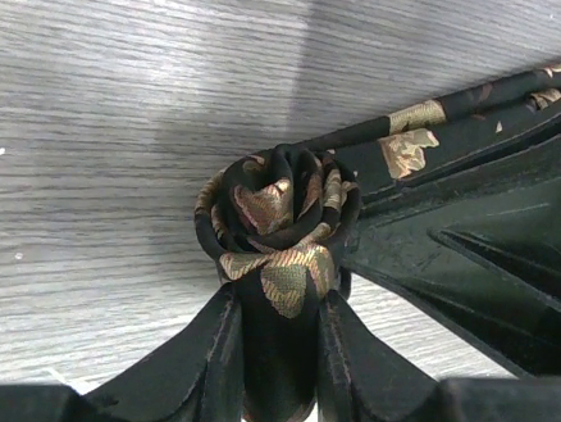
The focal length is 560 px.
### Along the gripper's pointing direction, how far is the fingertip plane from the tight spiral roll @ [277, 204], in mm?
5 mm

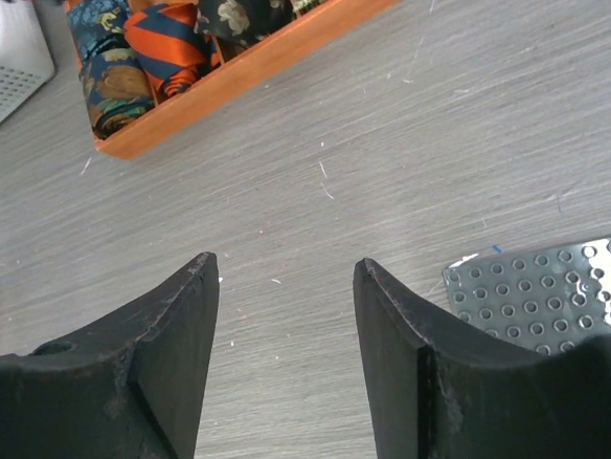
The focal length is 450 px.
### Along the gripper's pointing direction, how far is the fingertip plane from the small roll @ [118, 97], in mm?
295 mm

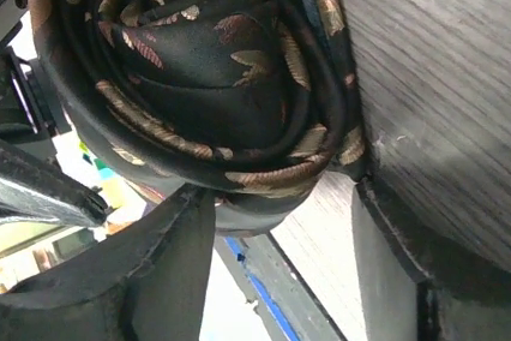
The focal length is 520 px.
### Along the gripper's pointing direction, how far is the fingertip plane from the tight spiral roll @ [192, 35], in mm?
7 mm

